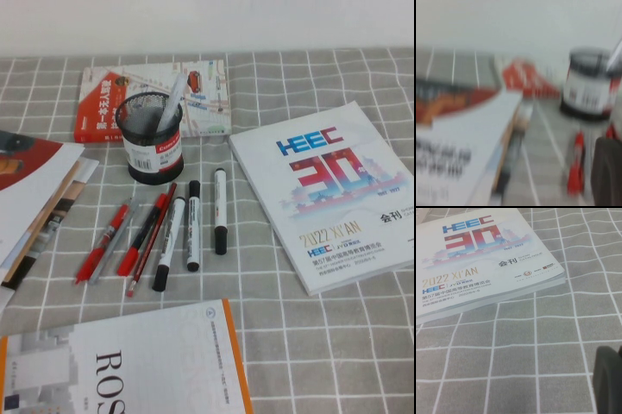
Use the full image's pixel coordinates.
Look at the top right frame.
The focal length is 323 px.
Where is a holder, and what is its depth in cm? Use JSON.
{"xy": [590, 88], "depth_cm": 48.8}
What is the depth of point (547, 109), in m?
0.544
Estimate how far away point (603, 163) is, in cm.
10.6
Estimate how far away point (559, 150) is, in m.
0.433
